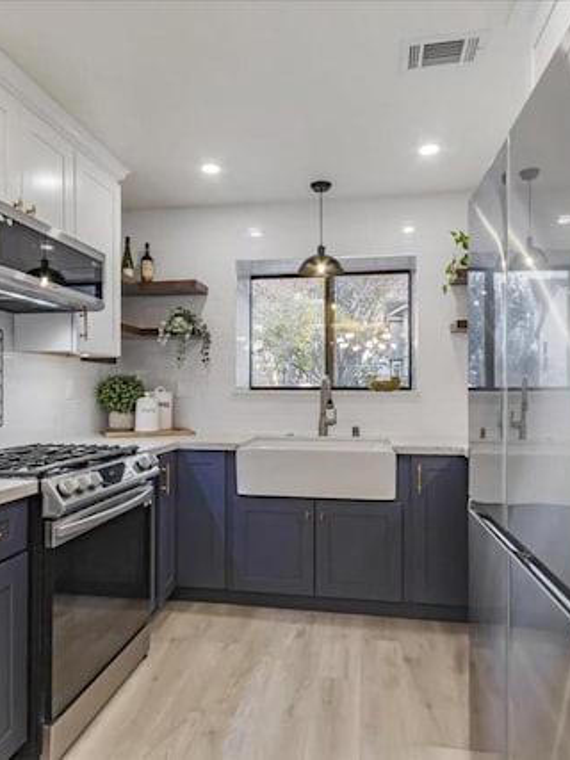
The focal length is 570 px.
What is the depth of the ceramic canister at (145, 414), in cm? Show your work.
Endpoints: (148, 391), (148, 433)
Real size: about 26.3 cm
Size in the image = 433 - 391 = 42 px
Depth = focal length * real size / size in the image = 570 * 26.3 / 42 = 356.9 cm
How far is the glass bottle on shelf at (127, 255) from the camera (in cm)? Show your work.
Endpoints: (126, 235), (128, 279)
Real size: about 29.6 cm
Size in the image = sqrt((128 - 126)^2 + (279 - 235)^2) = 44 px
Depth = focal length * real size / size in the image = 570 * 29.6 / 44 = 383.5 cm
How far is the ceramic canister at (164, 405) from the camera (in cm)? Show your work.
Endpoints: (161, 386), (169, 430)
Real size: about 29.4 cm
Size in the image = sqrt((169 - 161)^2 + (430 - 386)^2) = 45 px
Depth = focal length * real size / size in the image = 570 * 29.4 / 45 = 372.4 cm
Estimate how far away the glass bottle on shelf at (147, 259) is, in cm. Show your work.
Endpoints: (147, 242), (147, 282)
Real size: about 26.7 cm
Size in the image = 282 - 242 = 40 px
Depth = focal length * real size / size in the image = 570 * 26.7 / 40 = 380.5 cm
